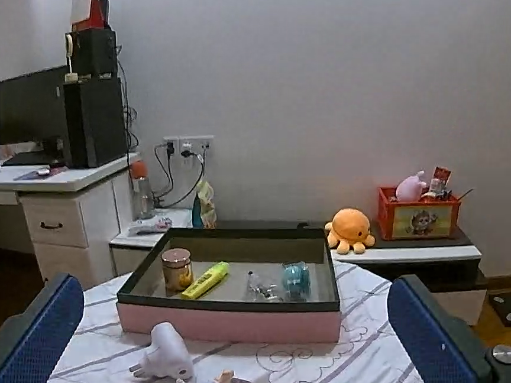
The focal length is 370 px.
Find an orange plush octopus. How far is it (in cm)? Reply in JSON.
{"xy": [350, 228], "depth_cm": 127.1}
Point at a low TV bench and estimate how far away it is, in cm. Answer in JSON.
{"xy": [412, 252], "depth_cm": 120.2}
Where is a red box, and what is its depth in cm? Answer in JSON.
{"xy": [419, 213], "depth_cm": 128.0}
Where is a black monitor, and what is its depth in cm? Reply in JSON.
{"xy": [34, 116], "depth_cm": 161.0}
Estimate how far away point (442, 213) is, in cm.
125.8
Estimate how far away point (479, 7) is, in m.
1.216
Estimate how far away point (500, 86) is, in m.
1.276
